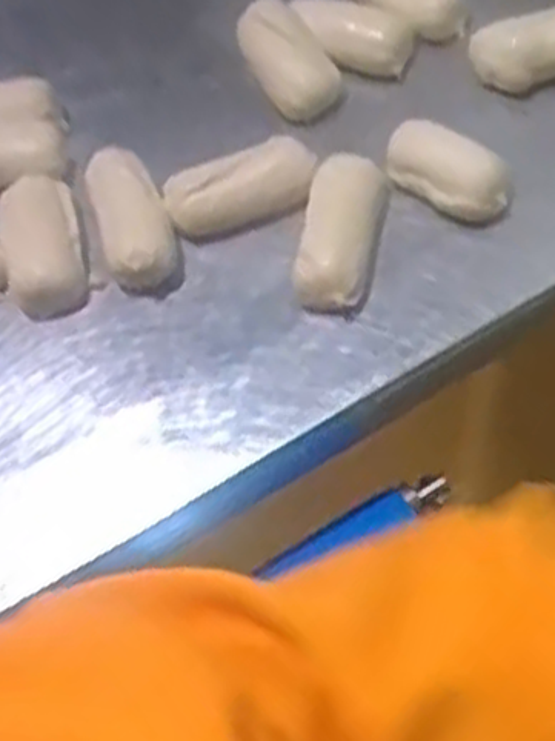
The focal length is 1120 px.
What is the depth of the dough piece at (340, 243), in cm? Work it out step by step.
Edges: (358, 155), (321, 313)
Real size ≈ 9.7 cm
Apparent size = sqrt((358 - 321)^2 + (313 - 155)^2) = 162 px
Depth = focal length * real size / apparent size = 1120 * 9.7 / 162 = 67.1 cm
